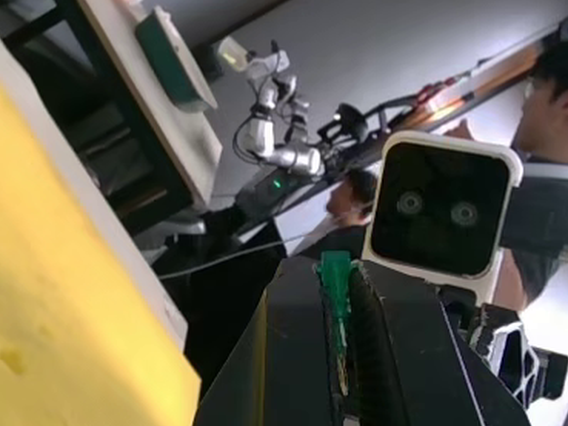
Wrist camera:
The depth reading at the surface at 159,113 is 55.6 inches.
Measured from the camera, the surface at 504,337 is 7.5 inches away.
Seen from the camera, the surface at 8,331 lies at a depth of 13.2 inches.
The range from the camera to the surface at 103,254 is 21.8 inches.
